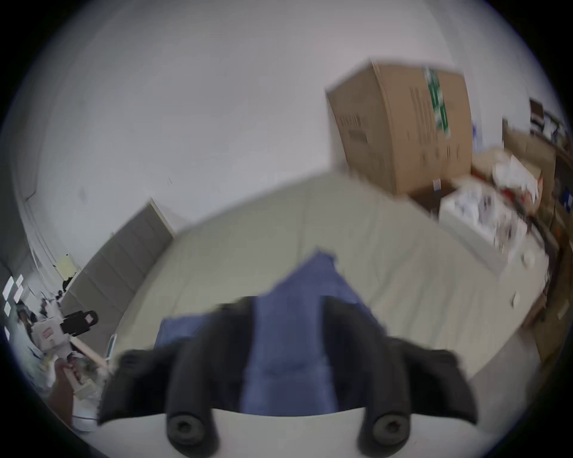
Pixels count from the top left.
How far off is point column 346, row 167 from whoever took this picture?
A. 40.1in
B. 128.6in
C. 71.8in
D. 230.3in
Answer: A
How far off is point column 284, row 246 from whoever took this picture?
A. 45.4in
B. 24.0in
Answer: B
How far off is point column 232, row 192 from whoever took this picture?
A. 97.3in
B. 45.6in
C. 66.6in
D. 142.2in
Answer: B
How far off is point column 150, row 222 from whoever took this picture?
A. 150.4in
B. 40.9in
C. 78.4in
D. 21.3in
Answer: B
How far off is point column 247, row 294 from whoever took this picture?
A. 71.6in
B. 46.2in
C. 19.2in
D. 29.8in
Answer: C
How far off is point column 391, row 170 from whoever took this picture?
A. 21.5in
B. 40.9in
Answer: A
